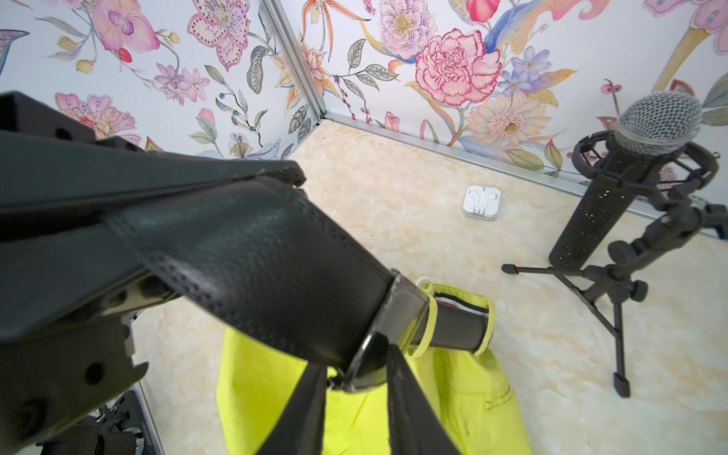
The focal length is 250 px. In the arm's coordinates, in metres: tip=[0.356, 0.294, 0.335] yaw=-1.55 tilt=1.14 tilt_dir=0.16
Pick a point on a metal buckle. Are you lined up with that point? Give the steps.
Metal buckle: pixel (398, 319)
Where the gripper would land if lowered vertically: (357, 363)
Offset right in the picture ≈ 0.018 m
Offset up in the picture ≈ 0.010 m
Picture right, in the arm's axes = (cos(yaw), sin(yaw)) = (cos(-1.55), sin(-1.55)) = (0.021, -1.000)
Picture up, in the arm's axes = (-sin(yaw), cos(yaw)) = (1.000, 0.021)
Move = offset right × picture right + offset up × picture up = 0.018 × (0.021, -1.000) + 0.010 × (1.000, 0.021) = (0.010, -0.018) m
New position = tip + move = (0.356, 0.294) + (0.010, -0.018) = (0.366, 0.276) m
Length of the move = √(0.010² + (-0.018)²) = 0.021 m
Lined up (within 0.02 m)? 0.021 ≥ 0.02, so no
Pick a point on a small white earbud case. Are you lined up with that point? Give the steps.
Small white earbud case: pixel (481, 203)
Where the gripper would land if lowered vertically: (357, 363)
Offset right in the picture ≈ 0.142 m
Offset up in the picture ≈ 0.280 m
Picture right, in the arm's axes = (cos(yaw), sin(yaw)) = (cos(-1.55), sin(-1.55)) = (0.021, -1.000)
Picture up, in the arm's axes = (-sin(yaw), cos(yaw)) = (1.000, 0.021)
Move = offset right × picture right + offset up × picture up = 0.142 × (0.021, -1.000) + 0.280 × (1.000, 0.021) = (0.283, -0.136) m
New position = tip + move = (0.356, 0.294) + (0.283, -0.136) = (0.639, 0.158) m
Length of the move = √(0.283² + (-0.136)²) = 0.314 m
Lined up (within 0.02 m)? 0.314 ≥ 0.02, so no
